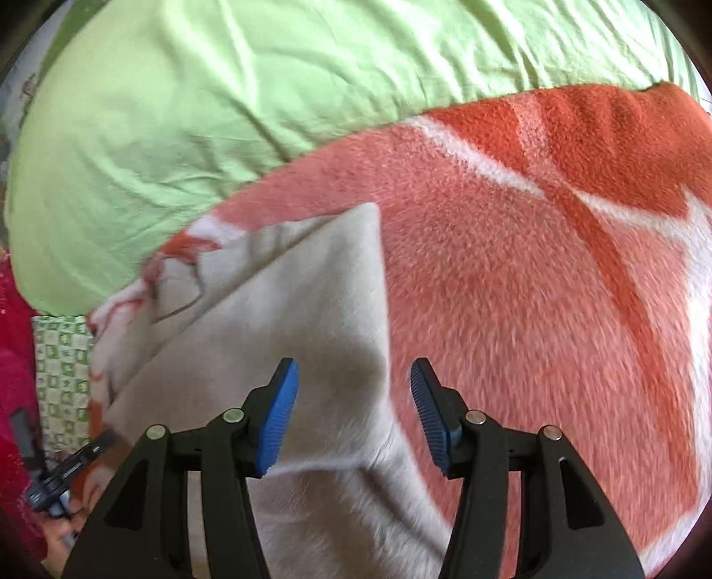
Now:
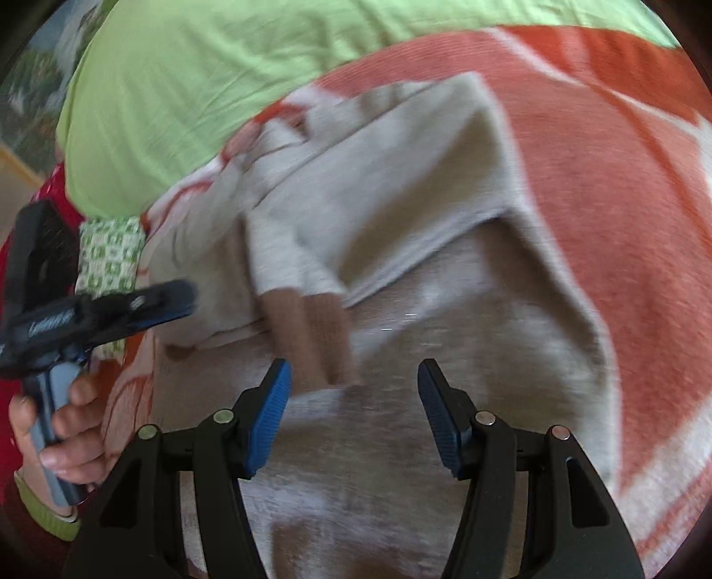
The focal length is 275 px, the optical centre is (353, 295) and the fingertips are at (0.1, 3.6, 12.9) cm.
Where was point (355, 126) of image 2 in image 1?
[239, 280]
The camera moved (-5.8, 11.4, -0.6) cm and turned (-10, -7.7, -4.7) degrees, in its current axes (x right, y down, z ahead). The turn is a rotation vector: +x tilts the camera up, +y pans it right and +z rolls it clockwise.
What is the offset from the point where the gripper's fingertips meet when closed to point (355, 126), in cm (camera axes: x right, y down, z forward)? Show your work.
Same point in image 1: (239, 280)
Lens distortion: too large to triangulate
Depth ≈ 24.5 cm
Right of the camera ≈ 0.2 cm
Down from the camera ≈ -17.4 cm
From the fingertips = (right, down, depth) − fingertips = (0.2, -17.4, 24.5) − (0.1, 3.6, 12.9) = (0.1, -21.0, 11.6) cm
Between the fingers? no
